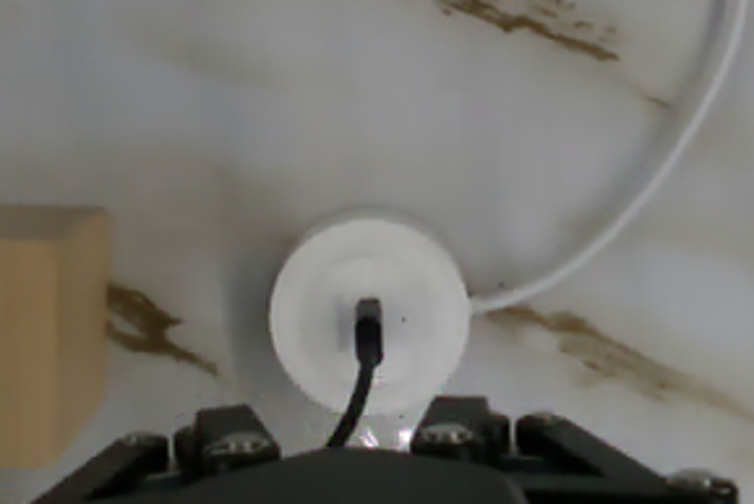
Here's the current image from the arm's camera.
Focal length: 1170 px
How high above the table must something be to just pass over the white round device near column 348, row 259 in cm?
2.1
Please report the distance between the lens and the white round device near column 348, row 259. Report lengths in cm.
32.8
